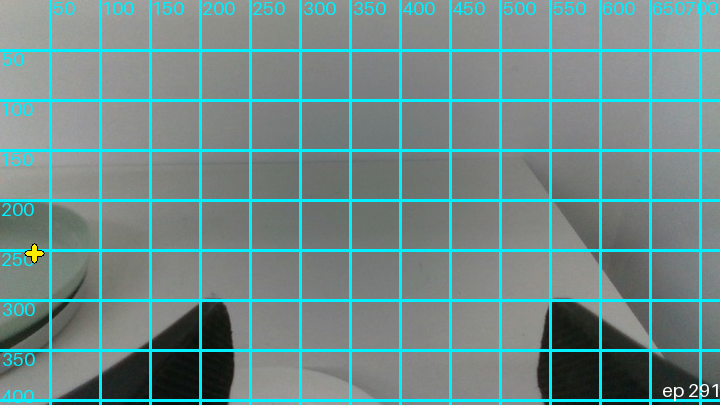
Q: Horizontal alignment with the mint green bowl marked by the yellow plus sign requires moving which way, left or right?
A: Left.
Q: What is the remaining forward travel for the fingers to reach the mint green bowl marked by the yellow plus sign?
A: 306 mm.
